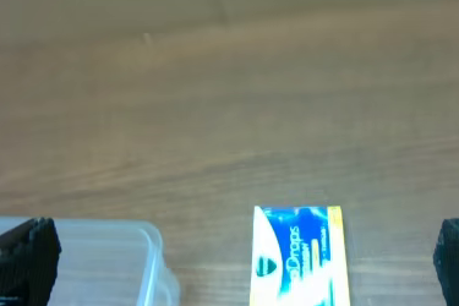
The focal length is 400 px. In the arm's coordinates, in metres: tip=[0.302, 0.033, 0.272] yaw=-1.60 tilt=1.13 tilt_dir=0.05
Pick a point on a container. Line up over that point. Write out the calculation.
Container: at (115, 279)
Going straight down, the gripper lands: below the image
Gap right in the image ~ -0.169 m
Gap up in the image ~ 0.072 m
Image right, in the arm's axes = (cos(yaw), sin(yaw)) = (cos(-1.60), sin(-1.60)) = (-0.029, -1.000)
Image up, in the arm's axes = (-sin(yaw), cos(yaw)) = (1.000, -0.029)
Move = gap right * image right + gap up * image up = -0.169 * (-0.029, -1.000) + 0.072 * (1.000, -0.029) = (0.077, 0.167) m
Target = tip + move = (0.302, 0.033) + (0.077, 0.167) = (0.379, 0.200) m
Distance to move = sqrt(0.077**2 + 0.167**2) = 0.184 m
Lined up to begin with (within 0.02 m)? 0.184 >= 0.02, so no
